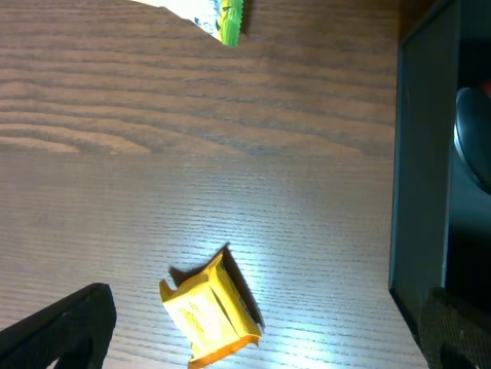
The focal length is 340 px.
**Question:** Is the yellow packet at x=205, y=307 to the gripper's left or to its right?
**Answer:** left

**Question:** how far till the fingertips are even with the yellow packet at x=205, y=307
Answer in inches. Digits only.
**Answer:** 4.2

